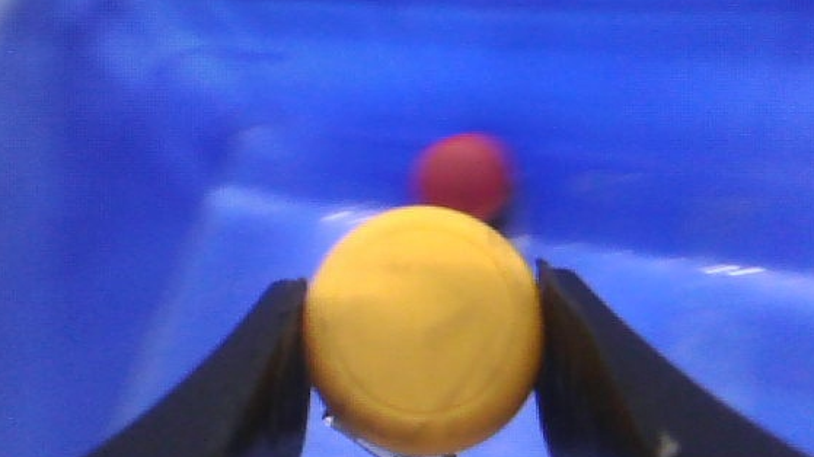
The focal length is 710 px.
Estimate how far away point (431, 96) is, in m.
0.31
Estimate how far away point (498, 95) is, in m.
0.30
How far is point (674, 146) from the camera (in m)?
0.30
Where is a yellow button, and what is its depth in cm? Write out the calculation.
Pixel: (424, 323)
Opposite edges: (423, 207), (423, 454)
Size in the image = 454 − 207 = 247 px
True size ≈ 3.6 cm
Distance = focal length × true size ÷ size in the image = 710 × 3.6 ÷ 247 = 10.3 cm
